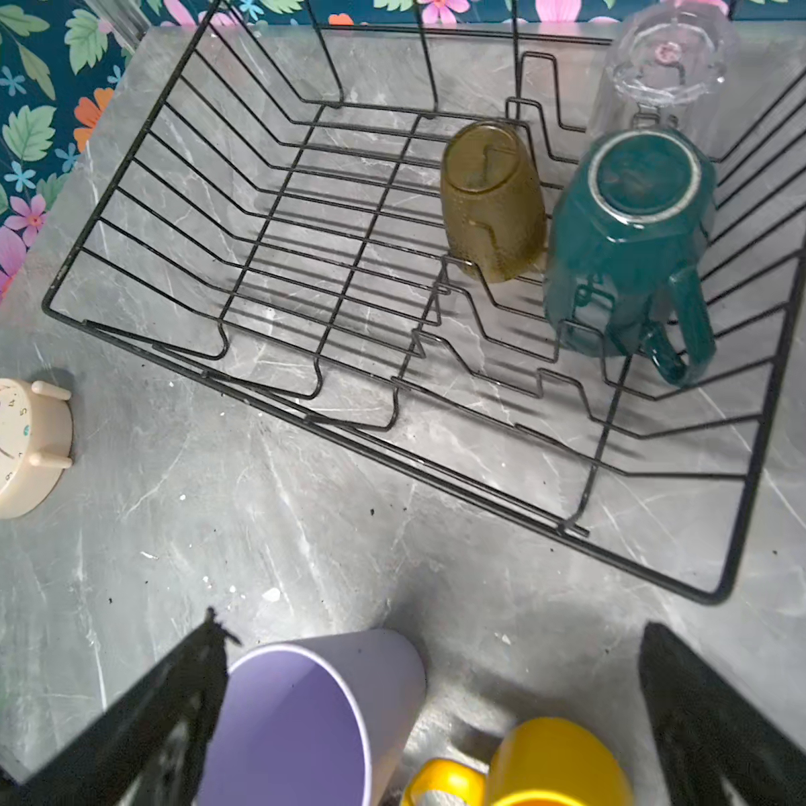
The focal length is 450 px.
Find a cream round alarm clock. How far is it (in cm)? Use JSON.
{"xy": [1, 460], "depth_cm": 42.5}
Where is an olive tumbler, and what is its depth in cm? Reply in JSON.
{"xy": [493, 203], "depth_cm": 27.2}
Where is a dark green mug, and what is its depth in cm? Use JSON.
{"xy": [632, 213], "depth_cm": 20.2}
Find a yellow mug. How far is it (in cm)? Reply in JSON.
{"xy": [551, 765], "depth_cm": 20.8}
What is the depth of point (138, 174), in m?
0.534
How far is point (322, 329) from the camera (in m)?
0.399
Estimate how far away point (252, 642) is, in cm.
33.9
